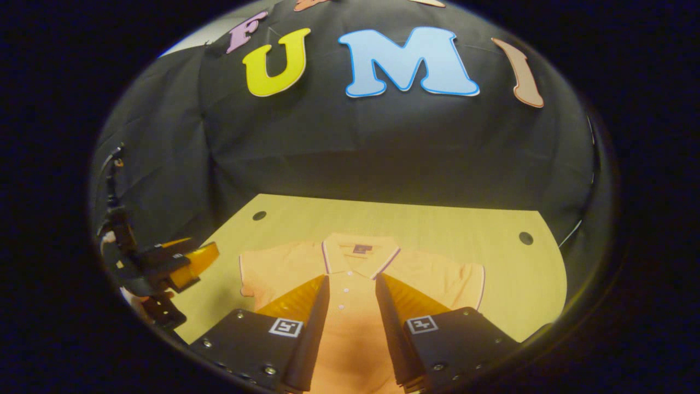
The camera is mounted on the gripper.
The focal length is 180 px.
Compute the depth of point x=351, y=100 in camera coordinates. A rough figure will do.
It's roughly 41 centimeters from the lens.
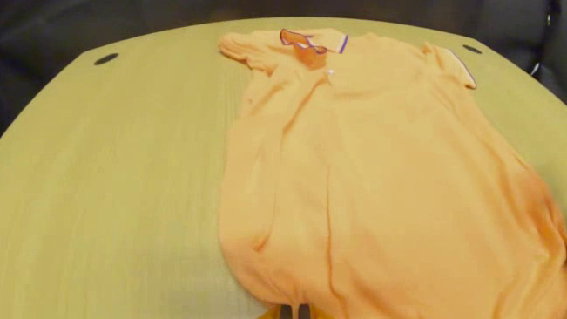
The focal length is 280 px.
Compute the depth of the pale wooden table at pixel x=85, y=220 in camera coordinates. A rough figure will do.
It's roughly 19 centimeters from the lens.
